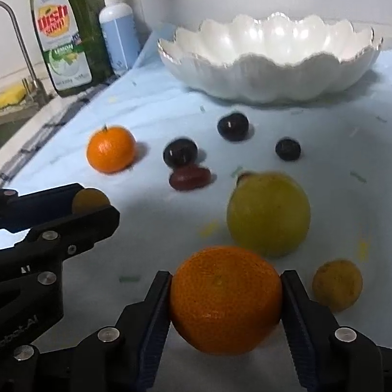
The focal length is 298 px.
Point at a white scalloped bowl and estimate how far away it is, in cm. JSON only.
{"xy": [270, 77], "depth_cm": 25.8}
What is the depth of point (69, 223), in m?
0.124
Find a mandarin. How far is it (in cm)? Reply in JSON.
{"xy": [111, 148], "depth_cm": 24.1}
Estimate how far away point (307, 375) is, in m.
0.070
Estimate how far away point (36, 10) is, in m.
0.348
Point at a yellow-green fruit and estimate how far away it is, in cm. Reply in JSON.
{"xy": [268, 214], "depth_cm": 15.3}
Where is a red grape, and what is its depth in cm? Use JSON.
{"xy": [190, 177], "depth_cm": 22.1}
